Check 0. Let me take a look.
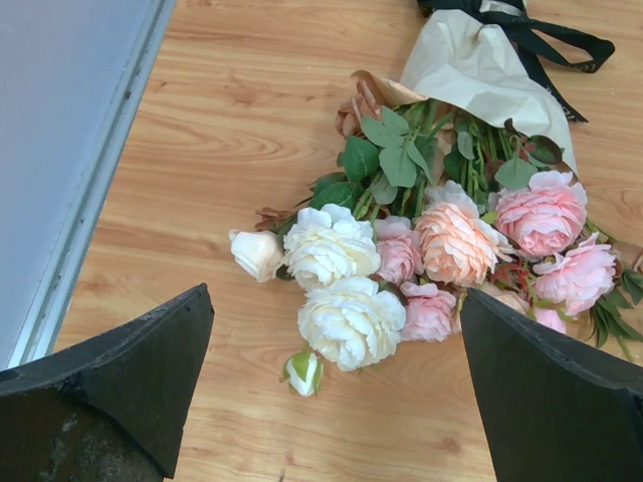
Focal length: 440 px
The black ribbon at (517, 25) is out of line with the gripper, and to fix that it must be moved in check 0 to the left.
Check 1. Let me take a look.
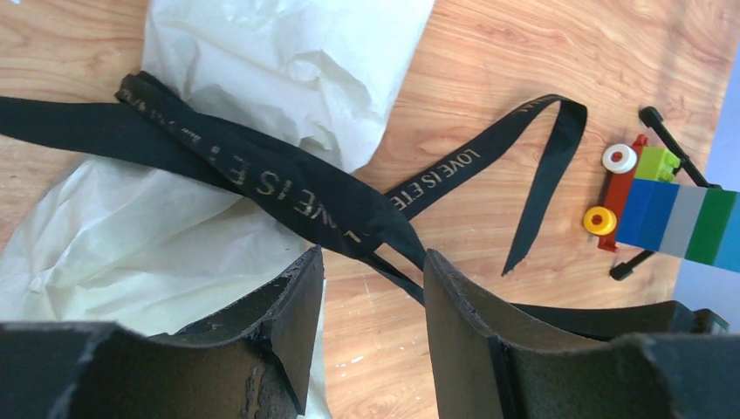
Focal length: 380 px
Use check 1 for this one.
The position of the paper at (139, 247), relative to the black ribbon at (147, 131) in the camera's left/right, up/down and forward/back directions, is 0.6 centimetres left, 4.6 centimetres down and 0.4 centimetres forward.
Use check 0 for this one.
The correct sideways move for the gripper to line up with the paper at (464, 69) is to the right.
